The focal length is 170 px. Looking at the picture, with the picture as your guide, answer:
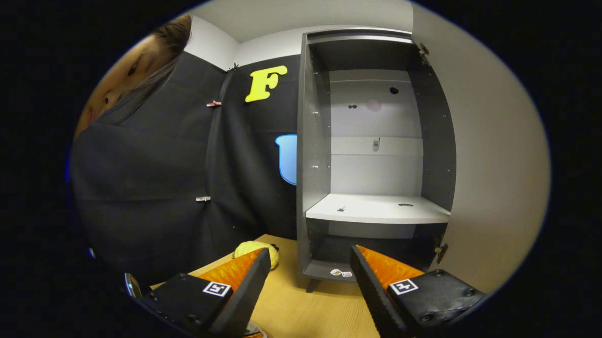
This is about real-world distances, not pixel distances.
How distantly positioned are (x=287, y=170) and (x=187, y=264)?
0.889m

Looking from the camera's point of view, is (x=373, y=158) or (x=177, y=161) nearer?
(x=373, y=158)

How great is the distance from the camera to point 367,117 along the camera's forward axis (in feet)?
1.723

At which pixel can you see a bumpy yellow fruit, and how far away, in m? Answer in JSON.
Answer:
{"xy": [273, 253], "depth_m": 0.443}

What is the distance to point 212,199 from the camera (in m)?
0.889

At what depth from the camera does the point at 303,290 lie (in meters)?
0.341

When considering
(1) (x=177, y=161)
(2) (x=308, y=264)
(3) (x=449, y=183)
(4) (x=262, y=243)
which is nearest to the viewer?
(3) (x=449, y=183)

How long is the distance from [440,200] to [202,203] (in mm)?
1105

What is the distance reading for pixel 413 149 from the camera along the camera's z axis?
1.505ft

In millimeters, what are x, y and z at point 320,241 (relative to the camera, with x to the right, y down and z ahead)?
(65, 274, 491)

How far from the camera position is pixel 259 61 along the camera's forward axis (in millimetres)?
906

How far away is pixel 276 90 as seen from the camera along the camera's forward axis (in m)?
0.837

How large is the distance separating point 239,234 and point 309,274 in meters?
0.686

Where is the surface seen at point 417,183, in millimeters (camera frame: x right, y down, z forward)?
(399, 52, 452)

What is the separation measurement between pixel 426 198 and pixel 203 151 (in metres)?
1.120

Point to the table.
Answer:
[308,309]

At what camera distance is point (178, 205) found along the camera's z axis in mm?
684

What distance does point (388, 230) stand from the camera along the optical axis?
504 millimetres

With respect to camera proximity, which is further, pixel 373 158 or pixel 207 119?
pixel 207 119
